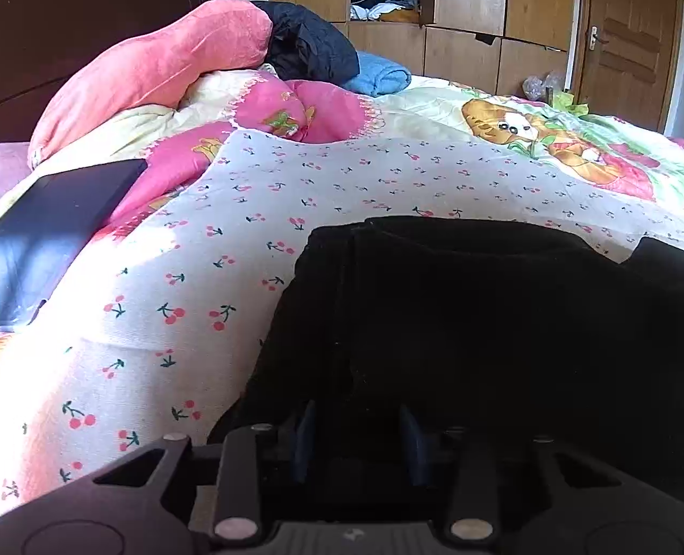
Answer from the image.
Between the surface at (515, 242) and the surface at (577, 257), the distance is 38 millimetres.
The camera is separated from the surface at (511, 89) by 1947 millimetres.
Judging by eye, the surface at (355, 115) is 580 millimetres from the camera.
Between the surface at (577, 257) and the surface at (483, 88), the object deeper in the scene is the surface at (483, 88).
Weighing the surface at (515, 242) against the surface at (214, 217) for camera distance, the nearer is the surface at (515, 242).
Straight-line distance, the surface at (214, 217) to the surface at (355, 115): 381 millimetres.
The surface at (544, 101) is at a depth of 1766 millimetres.
